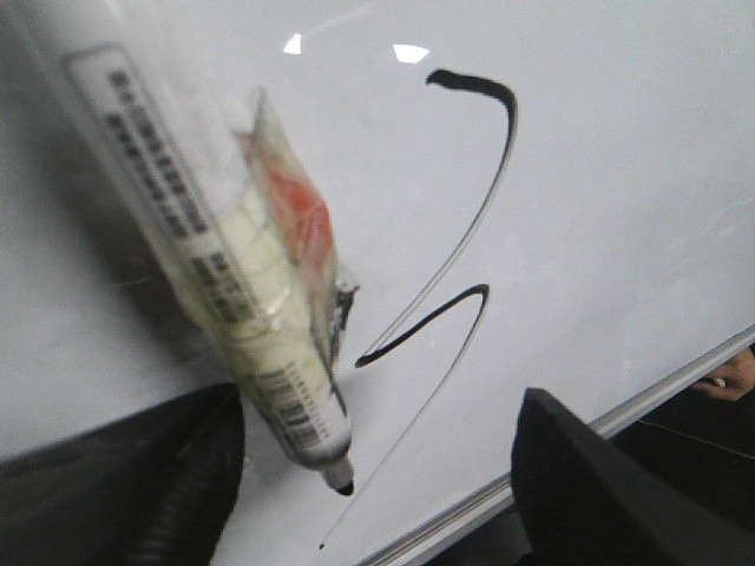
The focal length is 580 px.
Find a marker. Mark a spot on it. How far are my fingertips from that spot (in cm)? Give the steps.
Where the fingertips would meet: at (376, 424), depth ≈ 11.6 cm
Marker: at (145, 112), depth ≈ 7.6 cm
Forward = object depth − fingertip depth = 7.6 − 11.6 = -4.0 cm
Right of the fingertips ≈ -3.0 cm
Down from the fingertips ≈ -5.2 cm
Straight-line distance = √(forward² + right² + down²) = √((-4.0)² + (-3.0)² + (-5.2)²) = 7.2 cm
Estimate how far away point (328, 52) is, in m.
0.13
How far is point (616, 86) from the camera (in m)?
0.19
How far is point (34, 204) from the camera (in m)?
0.11
